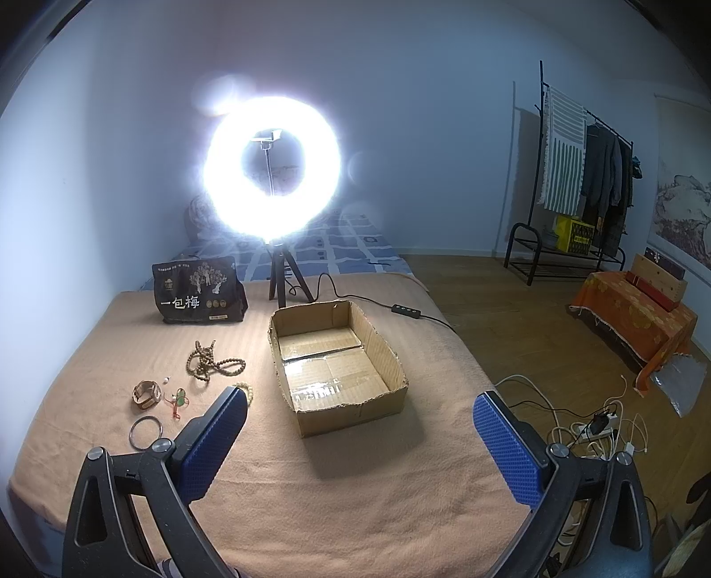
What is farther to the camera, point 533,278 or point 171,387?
point 533,278

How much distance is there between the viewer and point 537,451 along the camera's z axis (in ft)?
0.21

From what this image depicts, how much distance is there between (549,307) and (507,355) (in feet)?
2.27

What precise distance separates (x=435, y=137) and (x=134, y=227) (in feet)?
6.09

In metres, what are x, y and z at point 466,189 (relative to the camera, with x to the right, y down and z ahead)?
(0.824, -0.906, 1.816)

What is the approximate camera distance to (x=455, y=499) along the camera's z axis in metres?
0.27

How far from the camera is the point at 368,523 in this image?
247mm

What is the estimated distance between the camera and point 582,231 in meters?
1.58

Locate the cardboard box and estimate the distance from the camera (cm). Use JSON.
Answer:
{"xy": [338, 369], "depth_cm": 47.2}

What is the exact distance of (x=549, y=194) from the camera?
1465mm

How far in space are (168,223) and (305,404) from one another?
110.9 centimetres

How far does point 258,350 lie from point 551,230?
2.12 m

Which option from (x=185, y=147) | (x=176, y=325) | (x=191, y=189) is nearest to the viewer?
(x=176, y=325)

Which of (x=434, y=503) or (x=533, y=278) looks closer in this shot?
(x=434, y=503)

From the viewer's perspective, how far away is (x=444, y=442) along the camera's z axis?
347 millimetres

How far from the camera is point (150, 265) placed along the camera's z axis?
868mm

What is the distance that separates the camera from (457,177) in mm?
1763

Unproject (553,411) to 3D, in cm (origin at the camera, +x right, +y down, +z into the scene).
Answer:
(69.1, 36.1, 73.1)
